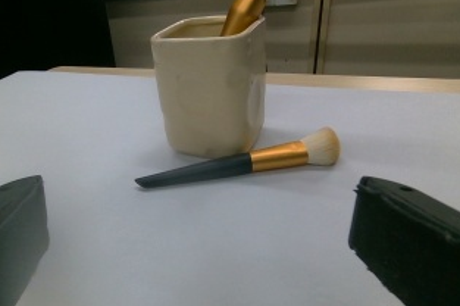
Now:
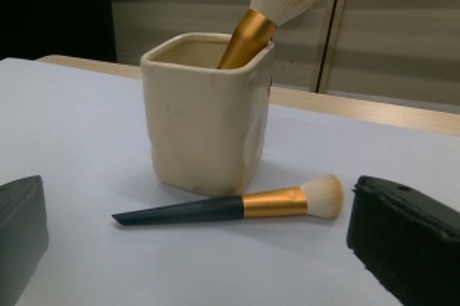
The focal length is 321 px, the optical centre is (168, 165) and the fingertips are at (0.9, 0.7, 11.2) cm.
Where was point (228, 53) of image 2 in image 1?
[226, 27]
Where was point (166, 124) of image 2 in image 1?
[177, 93]
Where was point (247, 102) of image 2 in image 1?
[246, 64]
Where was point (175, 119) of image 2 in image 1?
[184, 88]
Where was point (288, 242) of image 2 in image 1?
[293, 186]
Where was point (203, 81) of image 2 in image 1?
[206, 49]
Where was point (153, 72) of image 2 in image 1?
[162, 47]
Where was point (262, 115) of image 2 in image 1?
[260, 79]
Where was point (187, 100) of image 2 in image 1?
[194, 68]
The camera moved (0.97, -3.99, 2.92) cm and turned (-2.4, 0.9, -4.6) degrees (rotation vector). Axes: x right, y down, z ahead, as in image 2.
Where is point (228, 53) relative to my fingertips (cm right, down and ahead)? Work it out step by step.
Same point in image 1: (226, 27)
Lens distortion: small
With the camera's turn undone = (226, 27) rotated by (2.4, -0.9, 4.6) degrees = (233, 16)
Parallax in y = 16 - 53 = -37 px
Pixels from centre = 16 - 165 = -149 px
Depth = (focal length * move down - pixels from centre * move ahead) / parallax = (321 * (-3.99) - (-149) * 2.92) / (-37) = (-1280.79 - (-435.08)) / (-37) = -845.71 / (-37) = 22.9 cm
Right of the camera = (x - centre x) * depth / focal length = (228 - 168) * 22.9 / 321 = 4.3 cm
Down from the camera = (y - centre y) * depth / focal length = (53 - 165) * 22.9 / 321 = -8.0 cm
Offset = (right, down, depth) - fingertips = (4.3, -8.0, 22.9) - (0.9, 0.7, 11.2) = (3.4, -8.7, 11.7) cm
Would the fingertips close on that exact spot? no
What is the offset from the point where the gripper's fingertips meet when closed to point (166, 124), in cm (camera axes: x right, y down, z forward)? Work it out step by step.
Same point in image 1: (177, 93)
Lens distortion: small
With the camera's turn undone = (177, 93) rotated by (2.4, -0.9, 4.6) degrees = (178, 80)
Parallax in y = 80 - 124 = -44 px
Pixels from centre = 80 - 165 = -85 px
Depth = (focal length * move down - pixels from centre * move ahead) / parallax = (321 * (-3.99) - (-85) * 2.92) / (-44) = (-1280.79 - (-248.2)) / (-44) = -1032.59 / (-44) = 23.5 cm
Right of the camera = (x - centre x) * depth / focal length = (166 - 168) * 23.5 / 321 = -0.1 cm
Down from the camera = (y - centre y) * depth / focal length = (124 - 165) * 23.5 / 321 = -3.0 cm
Offset = (right, down, depth) - fingertips = (-0.1, -3.0, 23.5) - (0.9, 0.7, 11.2) = (-1.0, -3.7, 12.3) cm
Would the fingertips close on that exact spot? no
